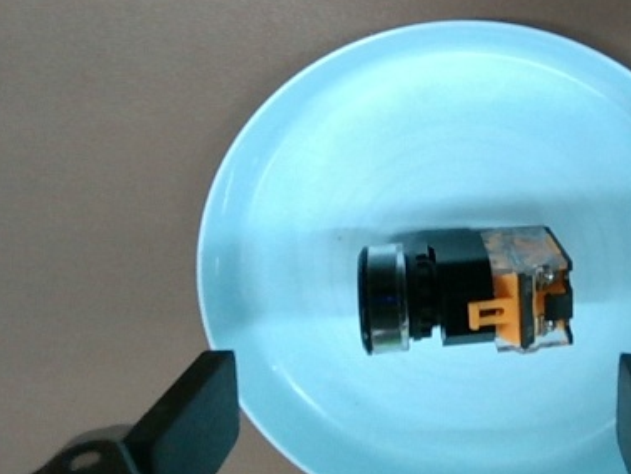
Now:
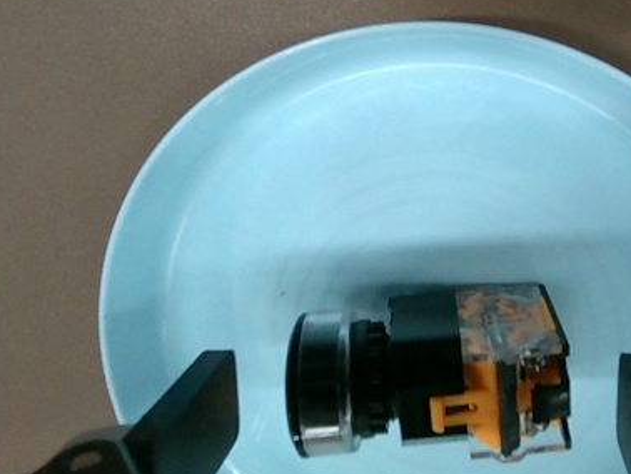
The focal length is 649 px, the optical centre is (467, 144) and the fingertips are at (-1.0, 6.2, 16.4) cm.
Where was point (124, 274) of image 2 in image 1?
[218, 220]
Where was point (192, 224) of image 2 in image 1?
[270, 181]
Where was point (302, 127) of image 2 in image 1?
[360, 104]
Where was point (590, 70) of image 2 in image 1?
[587, 59]
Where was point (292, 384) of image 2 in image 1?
[363, 296]
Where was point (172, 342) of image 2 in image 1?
[249, 278]
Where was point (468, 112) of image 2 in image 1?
[492, 91]
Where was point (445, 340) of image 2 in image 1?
[477, 261]
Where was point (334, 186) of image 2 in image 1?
[384, 149]
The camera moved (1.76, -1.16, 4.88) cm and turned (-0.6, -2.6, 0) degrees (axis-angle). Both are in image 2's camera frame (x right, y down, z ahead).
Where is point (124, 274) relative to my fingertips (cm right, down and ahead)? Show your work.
Same point in image 1: (218, 220)
Lens distortion: small
Corrected for the turn = (218, 220) rotated by (0.6, 2.6, 0) degrees = (251, 212)
Shift in x = 251 − 124 = 127 px
Pixels from centre = 251 − 467 = -216 px
Depth = (focal length × move right − pixels from centre × move ahead) / shift = (649 × 1.76 − (-216) × 4.88) / 127 = (1142.24 − (-1054.08)) / 127 = 2196.32 / 127 = 17.3 cm
Right of the camera = (x − centre x) × depth / focal length = (124 − 467) × 17.3 / 649 = -9.1 cm
Down from the camera = (y − centre y) × depth / focal length = (274 − 144) × 17.3 / 649 = 3.5 cm
Offset = (right, down, depth) − fingertips = (-9.1, 3.5, 17.3) − (-1.0, 6.2, 16.4) = (-8.1, -2.7, 0.9) cm
If I closed now, would that point be between the fingertips? no
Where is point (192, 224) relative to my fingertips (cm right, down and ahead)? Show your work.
Same point in image 1: (270, 181)
Lens distortion: small
Corrected for the turn = (270, 181) rotated by (0.6, 2.6, 0) degrees = (302, 174)
Shift in x = 302 − 192 = 110 px
Pixels from centre = 302 − 467 = -165 px
Depth = (focal length × move right − pixels from centre × move ahead) / shift = (649 × 1.76 − (-165) × 4.88) / 110 = (1142.24 − (-805.2)) / 110 = 1947.44 / 110 = 17.7 cm
Right of the camera = (x − centre x) × depth / focal length = (192 − 467) × 17.7 / 649 = -7.5 cm
Down from the camera = (y − centre y) × depth / focal length = (224 − 144) × 17.7 / 649 = 2.2 cm
Offset = (right, down, depth) − fingertips = (-7.5, 2.2, 17.7) − (-1.0, 6.2, 16.4) = (-6.5, -4.0, 1.3) cm
If I closed now, would that point be between the fingertips? no
